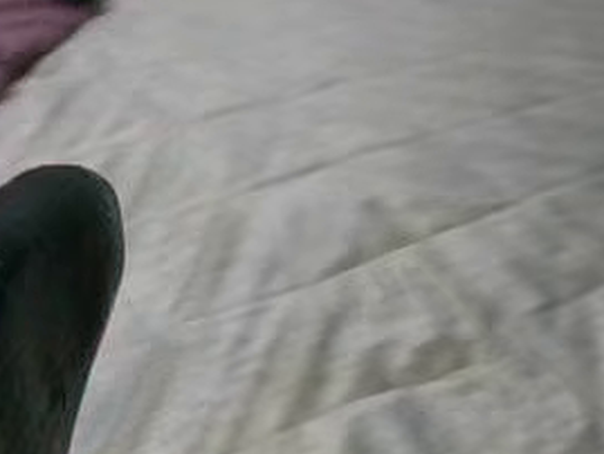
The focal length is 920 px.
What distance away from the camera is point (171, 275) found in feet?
1.893

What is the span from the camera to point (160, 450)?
48.2 centimetres

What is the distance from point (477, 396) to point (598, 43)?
18.55 inches

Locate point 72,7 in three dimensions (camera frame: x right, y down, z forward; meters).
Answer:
(-0.201, -0.192, 0.802)

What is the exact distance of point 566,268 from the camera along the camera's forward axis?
0.615 meters

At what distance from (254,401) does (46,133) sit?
11.00 inches

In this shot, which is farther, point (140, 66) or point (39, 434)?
point (140, 66)

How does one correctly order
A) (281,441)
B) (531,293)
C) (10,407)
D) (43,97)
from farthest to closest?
1. (43,97)
2. (531,293)
3. (281,441)
4. (10,407)

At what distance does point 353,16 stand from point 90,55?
0.811 ft

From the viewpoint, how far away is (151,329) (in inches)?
21.36

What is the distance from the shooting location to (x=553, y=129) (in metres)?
0.743

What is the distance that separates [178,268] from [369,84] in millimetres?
270

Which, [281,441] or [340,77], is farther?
[340,77]

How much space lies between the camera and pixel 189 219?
618mm

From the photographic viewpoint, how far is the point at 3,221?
0.266ft

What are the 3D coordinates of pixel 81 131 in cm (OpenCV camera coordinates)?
(-16.1, -7.0, 67.8)

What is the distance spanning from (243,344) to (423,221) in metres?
0.170

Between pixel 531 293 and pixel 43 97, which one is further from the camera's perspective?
pixel 43 97

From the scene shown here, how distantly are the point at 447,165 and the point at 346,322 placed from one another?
7.31 inches

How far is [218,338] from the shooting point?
54.3cm

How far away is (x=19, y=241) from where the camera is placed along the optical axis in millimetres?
78

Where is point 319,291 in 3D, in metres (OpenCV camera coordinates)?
(0.012, 0.040, 0.578)

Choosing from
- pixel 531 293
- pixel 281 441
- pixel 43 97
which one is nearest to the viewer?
pixel 281 441
